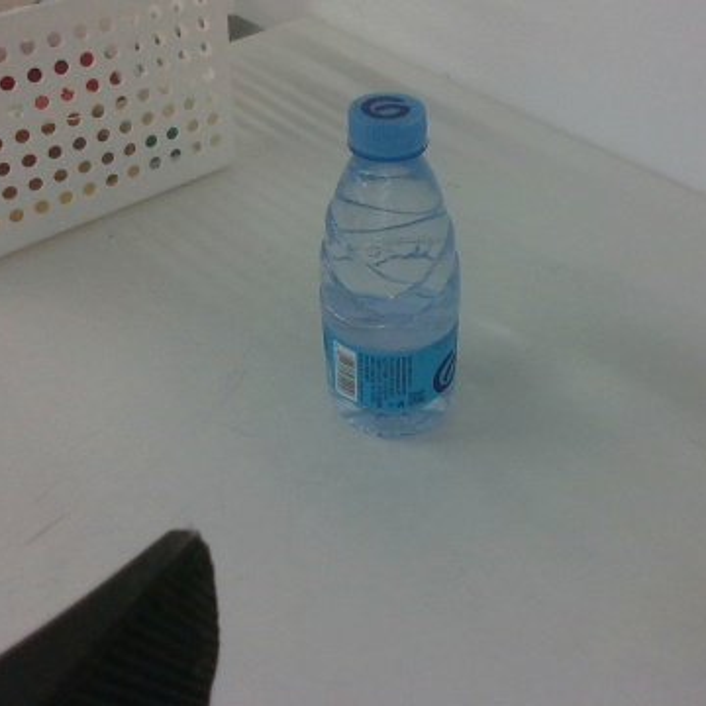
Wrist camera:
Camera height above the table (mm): 335
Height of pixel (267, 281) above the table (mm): 0
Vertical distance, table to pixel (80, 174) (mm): 40
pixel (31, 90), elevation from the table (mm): 103
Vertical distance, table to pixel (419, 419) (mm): 18
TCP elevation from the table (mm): 232
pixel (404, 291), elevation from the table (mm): 98
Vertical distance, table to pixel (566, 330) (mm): 0
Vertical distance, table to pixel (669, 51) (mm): 83
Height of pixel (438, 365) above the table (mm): 52
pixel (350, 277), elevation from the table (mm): 105
